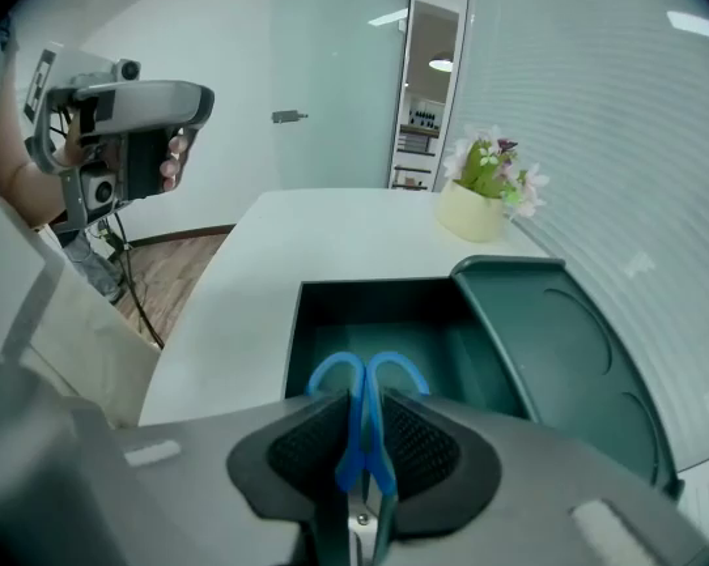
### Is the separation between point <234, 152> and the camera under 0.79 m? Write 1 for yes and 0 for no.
0

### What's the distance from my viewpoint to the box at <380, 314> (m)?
0.179 m

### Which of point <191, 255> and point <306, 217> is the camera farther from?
point <191, 255>

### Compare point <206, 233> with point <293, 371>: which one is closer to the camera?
point <293, 371>

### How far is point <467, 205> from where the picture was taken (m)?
0.293 m

